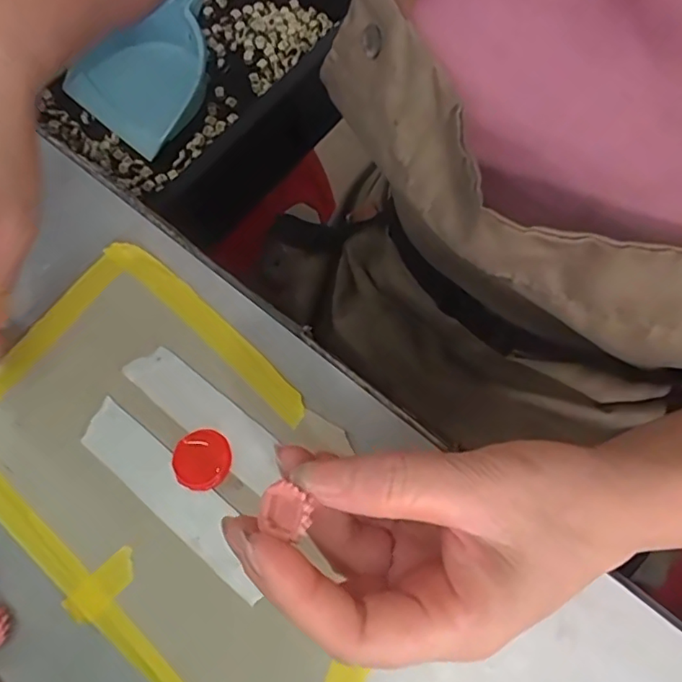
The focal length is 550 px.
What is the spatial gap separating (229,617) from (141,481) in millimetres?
73

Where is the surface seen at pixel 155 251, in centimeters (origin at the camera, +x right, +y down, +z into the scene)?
(-10.3, -4.9, 30.7)

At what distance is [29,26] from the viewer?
238mm

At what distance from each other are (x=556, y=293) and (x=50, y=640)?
259mm

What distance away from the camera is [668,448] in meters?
0.216

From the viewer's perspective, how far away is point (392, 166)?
0.272 meters

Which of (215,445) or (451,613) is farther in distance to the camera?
(215,445)

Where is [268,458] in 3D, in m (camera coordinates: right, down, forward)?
(-0.034, 0.055, 0.255)

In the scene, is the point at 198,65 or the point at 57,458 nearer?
the point at 57,458

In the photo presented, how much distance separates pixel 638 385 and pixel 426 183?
20.9 cm

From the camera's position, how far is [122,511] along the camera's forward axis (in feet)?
0.829

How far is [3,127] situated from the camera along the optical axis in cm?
23.1

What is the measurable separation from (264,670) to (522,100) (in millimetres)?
253

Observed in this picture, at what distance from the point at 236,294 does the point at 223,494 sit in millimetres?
105

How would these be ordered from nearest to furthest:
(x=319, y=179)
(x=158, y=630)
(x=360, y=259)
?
(x=158, y=630), (x=360, y=259), (x=319, y=179)

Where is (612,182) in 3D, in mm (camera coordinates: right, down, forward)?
(106, -62, 216)

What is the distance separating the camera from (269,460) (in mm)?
255

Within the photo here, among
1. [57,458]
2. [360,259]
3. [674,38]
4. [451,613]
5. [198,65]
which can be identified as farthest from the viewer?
[198,65]

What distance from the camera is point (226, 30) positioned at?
2.619 feet

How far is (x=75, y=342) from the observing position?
285 millimetres

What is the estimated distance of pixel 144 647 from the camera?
23.2cm

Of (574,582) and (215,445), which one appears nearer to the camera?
(574,582)

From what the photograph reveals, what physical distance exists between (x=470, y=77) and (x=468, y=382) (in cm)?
18.6
